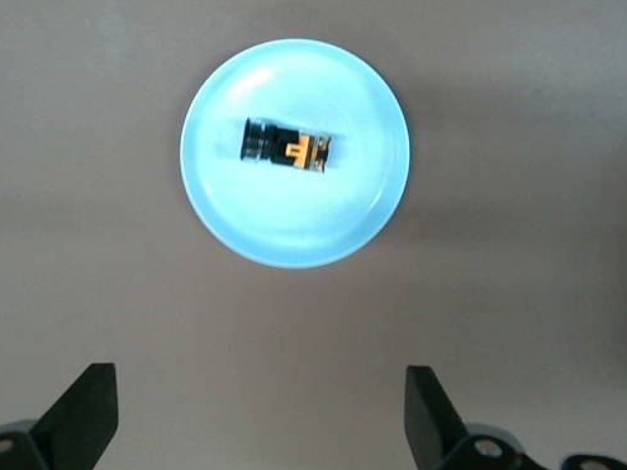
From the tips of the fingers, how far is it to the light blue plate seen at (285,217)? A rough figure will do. 10 in
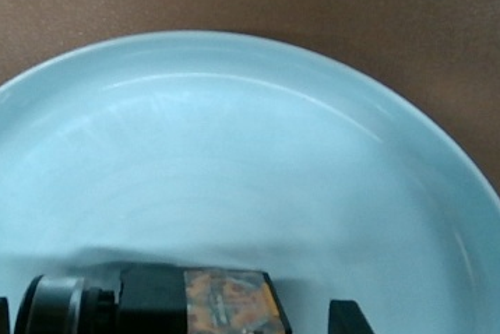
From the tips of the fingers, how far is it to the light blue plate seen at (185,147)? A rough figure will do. 2 in
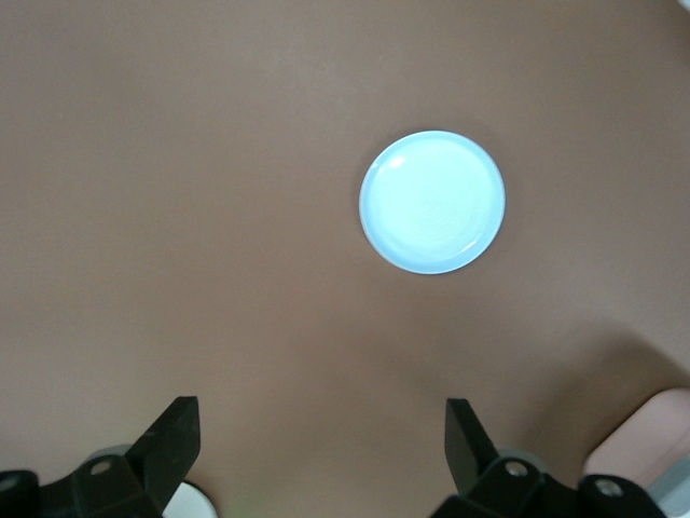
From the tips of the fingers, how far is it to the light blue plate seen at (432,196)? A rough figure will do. 17 in
